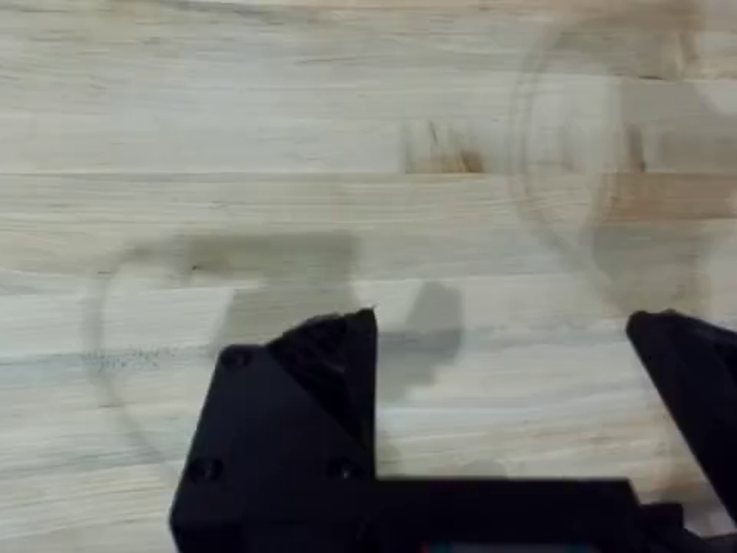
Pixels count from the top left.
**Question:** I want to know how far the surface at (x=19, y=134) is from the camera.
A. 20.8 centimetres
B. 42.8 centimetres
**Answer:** B. 42.8 centimetres

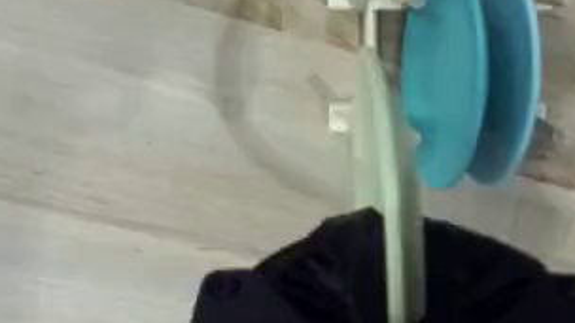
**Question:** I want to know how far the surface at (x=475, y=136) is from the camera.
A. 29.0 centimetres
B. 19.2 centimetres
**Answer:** A. 29.0 centimetres

